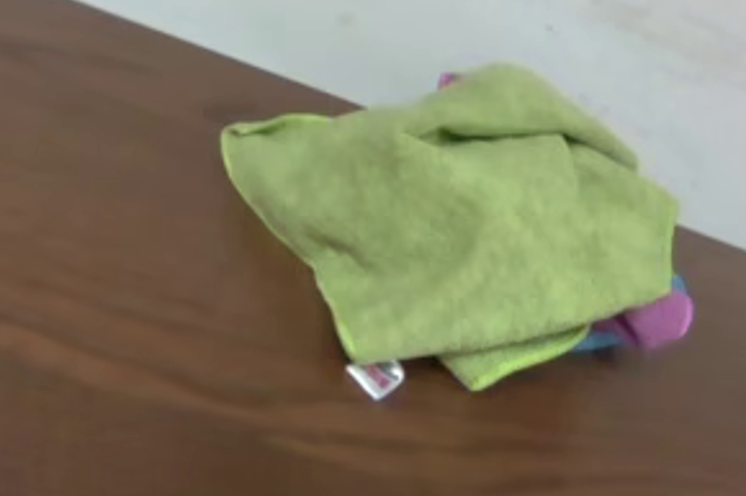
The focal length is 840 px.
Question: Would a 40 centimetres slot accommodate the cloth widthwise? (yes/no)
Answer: yes

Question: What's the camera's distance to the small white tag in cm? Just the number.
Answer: 39.1

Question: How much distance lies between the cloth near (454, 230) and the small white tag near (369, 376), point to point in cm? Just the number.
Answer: 7.9

